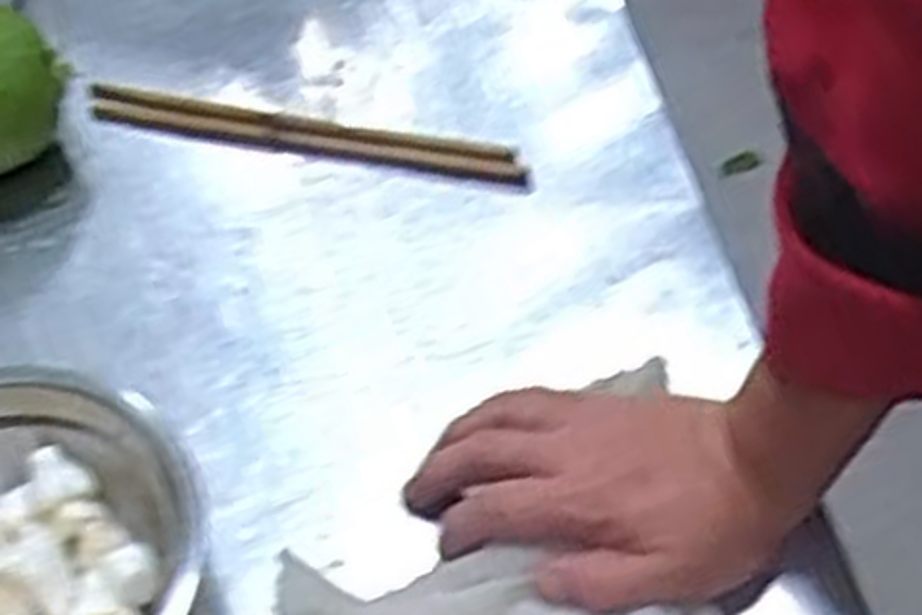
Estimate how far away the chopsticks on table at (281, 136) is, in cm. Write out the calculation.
Edge pixels: (87, 100), (528, 169)
Real size ≈ 22.9 cm
Apparent size = √((528 - 87)² + (169 - 100)²) = 446 px
Focal length ≈ 1450 px
Depth = focal length × real size / apparent size = 1450 × 22.9 / 446 = 74.5 cm
